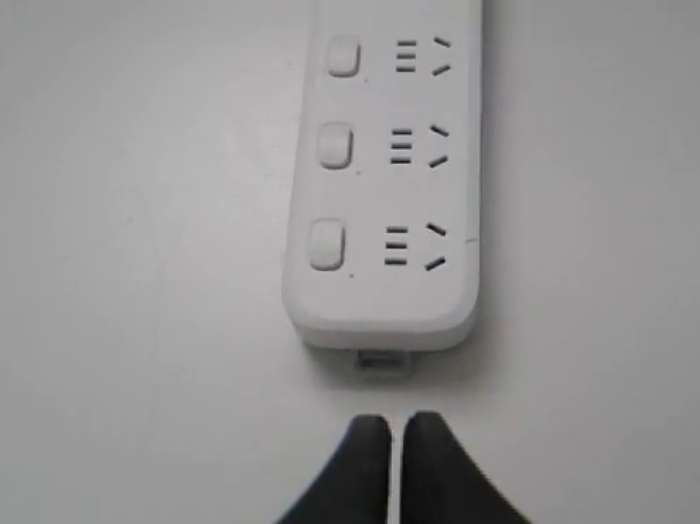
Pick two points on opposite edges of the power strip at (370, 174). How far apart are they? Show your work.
Real size ≈ 6.9 cm
Opposite edges: (296, 174), (478, 176)
Size in the image = √((478 − 296)² + (176 − 174)²) = 182 px
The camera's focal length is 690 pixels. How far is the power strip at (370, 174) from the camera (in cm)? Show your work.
Distance = focal length × real size ÷ size in the image = 690 × 6.9 ÷ 182 = 26.2 cm
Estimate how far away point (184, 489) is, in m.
0.251
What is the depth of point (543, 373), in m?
0.259
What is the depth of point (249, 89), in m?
0.312
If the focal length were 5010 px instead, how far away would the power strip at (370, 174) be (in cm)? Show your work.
Distance = focal length × real size ÷ size in the image = 5010 × 6.9 ÷ 182 = 189.9 cm
